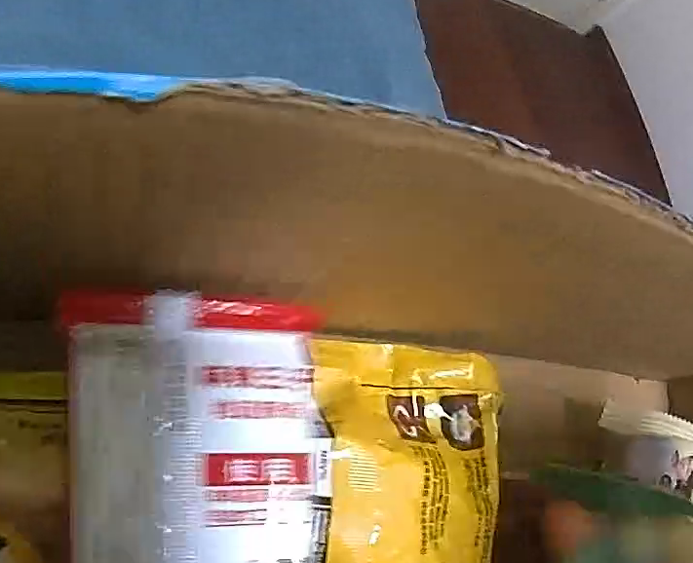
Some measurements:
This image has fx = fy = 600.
Camera-wise, the spot at pixel (564, 148) or the spot at pixel (219, 244), which is closer?
spot at pixel (219, 244)
For the spot at pixel (654, 372) and the spot at pixel (515, 215), whose distance to the camera is larger?
spot at pixel (654, 372)
Let me know the depth of the spot at pixel (56, 440). In centimeters, please.
12.1
Estimate the distance from the camera to the spot at pixel (400, 274). In centimeters, please.
13.8
What's the length of the vector from the spot at pixel (515, 215) to the spot at pixel (654, 372), in centimeters?
16.9
